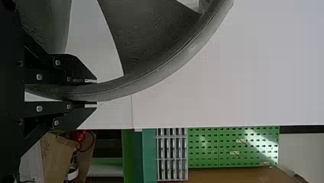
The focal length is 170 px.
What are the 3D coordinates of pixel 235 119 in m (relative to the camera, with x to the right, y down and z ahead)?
(0.191, 0.069, 0.432)

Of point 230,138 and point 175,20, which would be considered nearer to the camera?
point 175,20

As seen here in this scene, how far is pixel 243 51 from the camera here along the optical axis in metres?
0.41

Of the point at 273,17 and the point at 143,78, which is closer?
the point at 143,78

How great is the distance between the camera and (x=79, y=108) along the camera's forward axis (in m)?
0.13

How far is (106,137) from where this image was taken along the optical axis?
4.164 feet

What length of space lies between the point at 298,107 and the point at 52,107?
0.54m

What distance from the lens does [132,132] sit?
0.45m

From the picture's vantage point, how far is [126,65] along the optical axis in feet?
0.47

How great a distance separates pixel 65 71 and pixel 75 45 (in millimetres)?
355

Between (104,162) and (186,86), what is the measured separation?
963 millimetres

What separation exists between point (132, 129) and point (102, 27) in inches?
10.80

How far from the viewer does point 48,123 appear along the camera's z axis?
10.3 cm

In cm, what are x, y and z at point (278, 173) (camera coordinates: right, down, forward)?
(88.9, 62.4, 126.1)

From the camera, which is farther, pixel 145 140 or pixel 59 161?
pixel 59 161

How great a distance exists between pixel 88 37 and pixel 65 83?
0.35 metres

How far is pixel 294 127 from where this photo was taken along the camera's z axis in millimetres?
1411

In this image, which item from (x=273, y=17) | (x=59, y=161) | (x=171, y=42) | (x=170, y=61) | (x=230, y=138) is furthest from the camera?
(x=230, y=138)

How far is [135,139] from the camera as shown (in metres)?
0.45

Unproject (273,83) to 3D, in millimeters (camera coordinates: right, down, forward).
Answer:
(284, -25, 422)

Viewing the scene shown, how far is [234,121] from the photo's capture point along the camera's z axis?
0.43m

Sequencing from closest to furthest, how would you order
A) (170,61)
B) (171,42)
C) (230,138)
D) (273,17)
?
1. (170,61)
2. (171,42)
3. (273,17)
4. (230,138)

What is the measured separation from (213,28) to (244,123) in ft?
1.26
